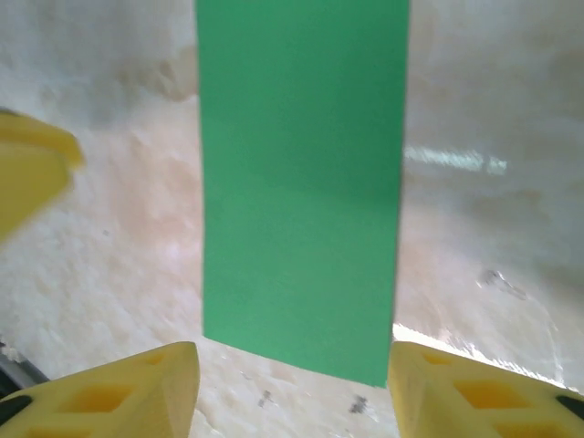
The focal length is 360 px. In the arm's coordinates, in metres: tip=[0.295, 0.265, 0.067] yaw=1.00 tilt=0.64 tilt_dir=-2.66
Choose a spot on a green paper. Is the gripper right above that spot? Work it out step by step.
Green paper: pixel (303, 77)
Where the gripper would land: (373, 294)
Gap right in the picture ≈ -0.030 m
Gap up in the picture ≈ 0.085 m
Picture right, in the arm's axes = (cos(yaw), sin(yaw)) = (cos(1.00), sin(1.00)) = (0.540, 0.841)
Picture up, in the arm's axes = (-sin(yaw), cos(yaw)) = (-0.841, 0.540)
Move = gap right × picture right + gap up × picture up = -0.030 × (0.540, 0.841) + 0.085 × (-0.841, 0.540) = (-0.088, 0.021) m
New position = tip + move = (0.295, 0.265) + (-0.088, 0.021) = (0.207, 0.286) m
Length of the move = √((-0.088)² + 0.021²) = 0.090 m
Lined up (within 0.02 m)? 0.090 ≥ 0.02, so no
